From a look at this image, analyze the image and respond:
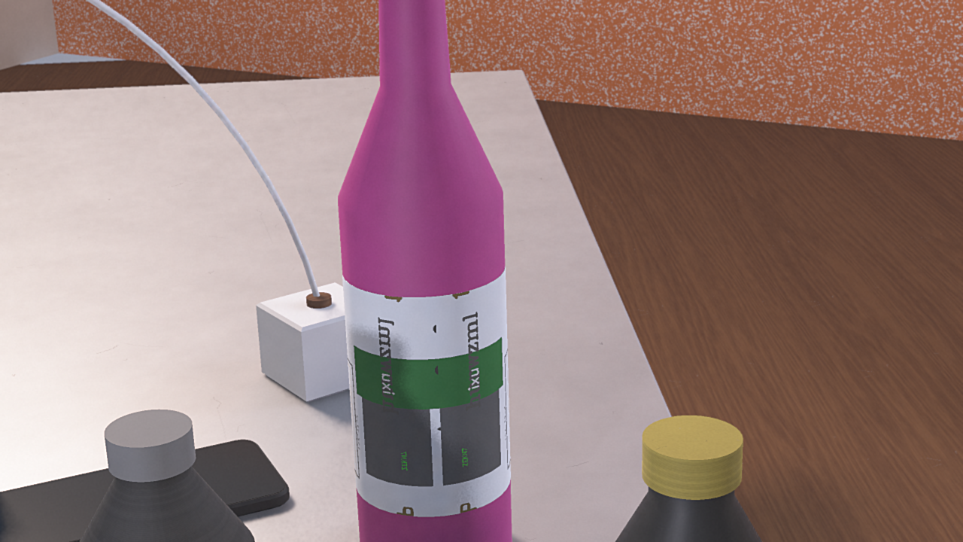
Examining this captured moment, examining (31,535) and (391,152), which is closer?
(391,152)

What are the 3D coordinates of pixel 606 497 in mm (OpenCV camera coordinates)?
(66, 120, 809)

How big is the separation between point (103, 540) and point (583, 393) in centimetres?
45.3

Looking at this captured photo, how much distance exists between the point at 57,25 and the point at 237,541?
4.627 m

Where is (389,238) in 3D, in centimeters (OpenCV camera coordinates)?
(-4.0, -1.4, 66.9)

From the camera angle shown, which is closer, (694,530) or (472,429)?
(694,530)

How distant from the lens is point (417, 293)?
2.216 ft

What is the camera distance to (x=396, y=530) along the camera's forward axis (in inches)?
28.37

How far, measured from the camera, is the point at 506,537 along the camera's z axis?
745 millimetres

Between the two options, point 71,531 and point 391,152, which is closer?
point 391,152

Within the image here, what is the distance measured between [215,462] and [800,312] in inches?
76.31

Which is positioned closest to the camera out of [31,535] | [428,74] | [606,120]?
[428,74]

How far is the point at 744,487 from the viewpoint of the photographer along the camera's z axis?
206.1 centimetres

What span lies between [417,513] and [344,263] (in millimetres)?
123

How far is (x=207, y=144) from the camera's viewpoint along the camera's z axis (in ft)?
4.939

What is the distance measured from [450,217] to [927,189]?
2.803 m

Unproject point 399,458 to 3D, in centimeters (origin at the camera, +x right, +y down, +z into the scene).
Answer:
(-3.8, 8.7, 70.6)

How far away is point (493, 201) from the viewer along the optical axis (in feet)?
2.241

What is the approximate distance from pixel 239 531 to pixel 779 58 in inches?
134.35

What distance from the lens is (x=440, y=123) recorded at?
669 millimetres

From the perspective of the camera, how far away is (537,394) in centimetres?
93.4

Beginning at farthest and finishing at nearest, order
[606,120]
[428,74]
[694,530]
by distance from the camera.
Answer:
[606,120], [428,74], [694,530]

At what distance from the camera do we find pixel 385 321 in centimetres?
68.4
